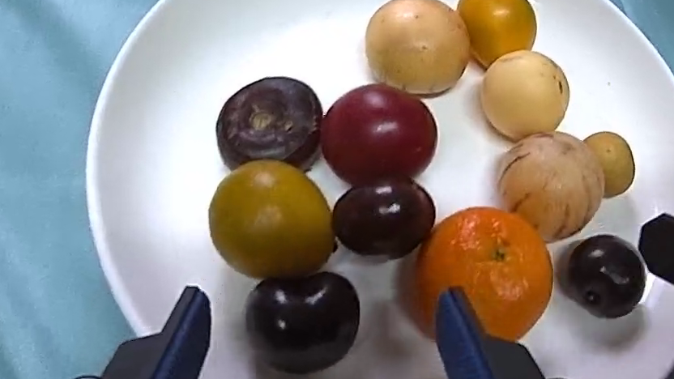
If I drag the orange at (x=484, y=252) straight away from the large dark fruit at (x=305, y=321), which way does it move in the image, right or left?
right
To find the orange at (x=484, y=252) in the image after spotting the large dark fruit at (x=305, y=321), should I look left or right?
right
